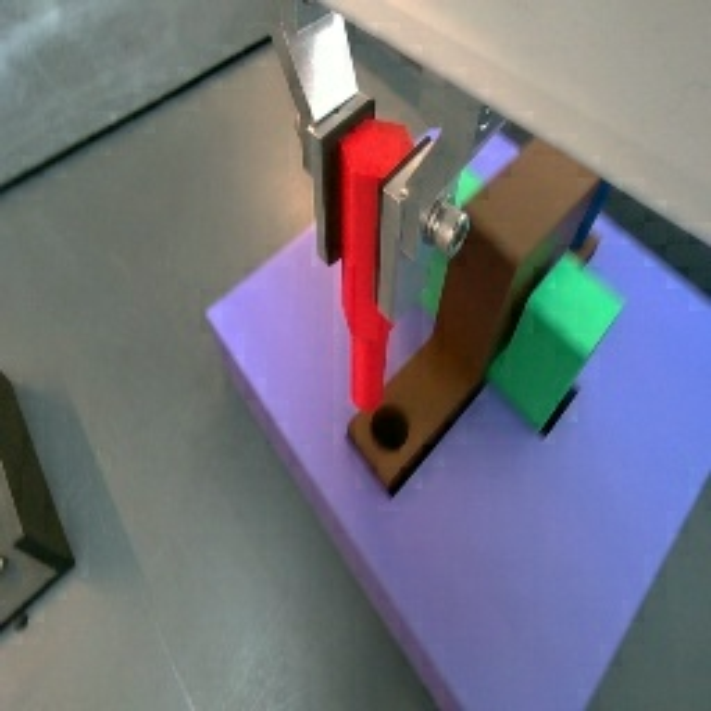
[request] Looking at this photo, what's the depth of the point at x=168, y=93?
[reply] 42.1 centimetres
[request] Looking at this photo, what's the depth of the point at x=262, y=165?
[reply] 38.5 centimetres
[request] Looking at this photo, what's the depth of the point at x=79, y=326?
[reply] 31.4 centimetres
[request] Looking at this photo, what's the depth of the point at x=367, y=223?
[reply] 13.4 centimetres
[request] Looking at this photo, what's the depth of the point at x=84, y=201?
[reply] 36.7 centimetres
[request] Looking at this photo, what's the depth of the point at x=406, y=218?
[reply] 11.6 centimetres
